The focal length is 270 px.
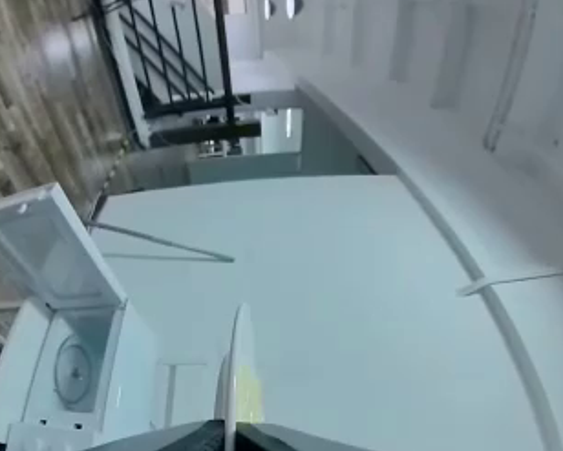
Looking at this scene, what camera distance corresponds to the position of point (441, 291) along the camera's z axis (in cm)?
118.4

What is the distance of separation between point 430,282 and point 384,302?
0.933 ft

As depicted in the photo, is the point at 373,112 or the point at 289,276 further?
the point at 373,112

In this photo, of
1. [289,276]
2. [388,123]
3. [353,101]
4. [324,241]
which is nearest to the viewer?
[289,276]

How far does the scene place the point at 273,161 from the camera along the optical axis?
484.9 centimetres

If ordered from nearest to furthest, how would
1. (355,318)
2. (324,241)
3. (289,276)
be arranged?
(355,318) → (289,276) → (324,241)

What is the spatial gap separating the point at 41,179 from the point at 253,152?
13.367ft

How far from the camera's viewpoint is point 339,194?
5.641 feet

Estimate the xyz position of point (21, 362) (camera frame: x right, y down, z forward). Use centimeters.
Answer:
(-60.2, 29.6, 41.0)

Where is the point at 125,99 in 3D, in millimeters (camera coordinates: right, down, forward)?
(-1322, -1194, 2195)

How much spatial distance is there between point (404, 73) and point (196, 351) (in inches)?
182.48

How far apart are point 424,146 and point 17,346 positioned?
2.78 metres

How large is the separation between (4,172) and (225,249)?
1070 mm

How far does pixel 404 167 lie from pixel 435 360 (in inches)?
55.44

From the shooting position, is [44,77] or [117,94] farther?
[117,94]

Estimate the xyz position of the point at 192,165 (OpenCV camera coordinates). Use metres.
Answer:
(-1.418, -1.032, 4.442)

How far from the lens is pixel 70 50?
1.43 meters

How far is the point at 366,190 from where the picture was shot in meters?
1.78

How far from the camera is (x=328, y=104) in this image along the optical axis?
3311 mm

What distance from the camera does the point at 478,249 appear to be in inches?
52.64

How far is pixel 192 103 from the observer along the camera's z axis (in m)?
2.74

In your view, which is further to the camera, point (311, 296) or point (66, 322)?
point (311, 296)

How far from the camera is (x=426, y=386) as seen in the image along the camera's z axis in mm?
838
